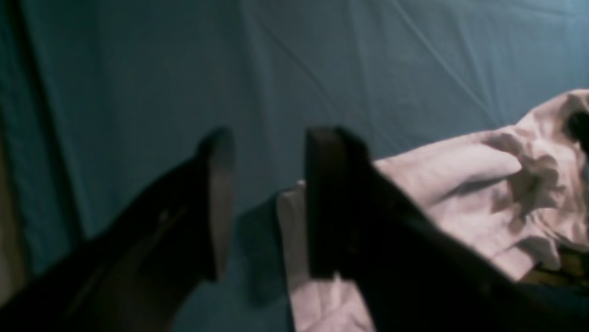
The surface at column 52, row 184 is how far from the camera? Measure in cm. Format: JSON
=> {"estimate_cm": 20.0}
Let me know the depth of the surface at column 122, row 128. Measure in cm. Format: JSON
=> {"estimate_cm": 22.7}
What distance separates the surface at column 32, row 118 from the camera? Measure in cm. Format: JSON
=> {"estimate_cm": 19.8}
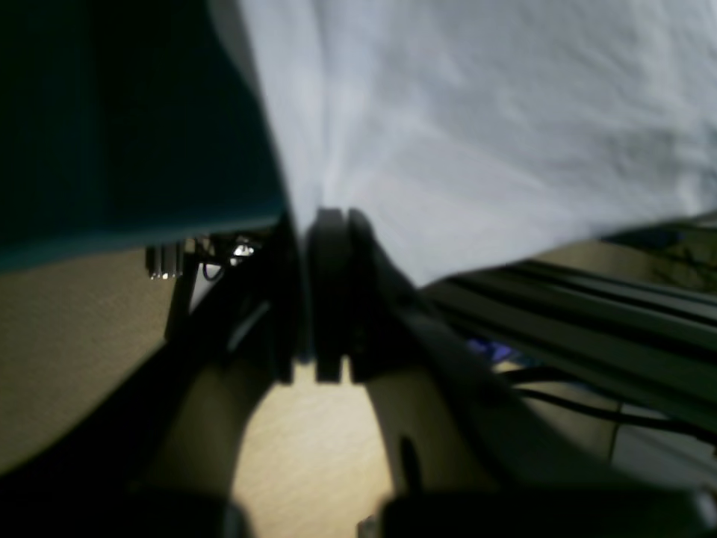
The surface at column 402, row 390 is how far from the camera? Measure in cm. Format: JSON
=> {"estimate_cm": 7.7}
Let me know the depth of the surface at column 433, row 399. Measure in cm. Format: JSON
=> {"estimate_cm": 6.5}
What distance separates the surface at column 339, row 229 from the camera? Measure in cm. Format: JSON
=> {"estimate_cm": 10.4}
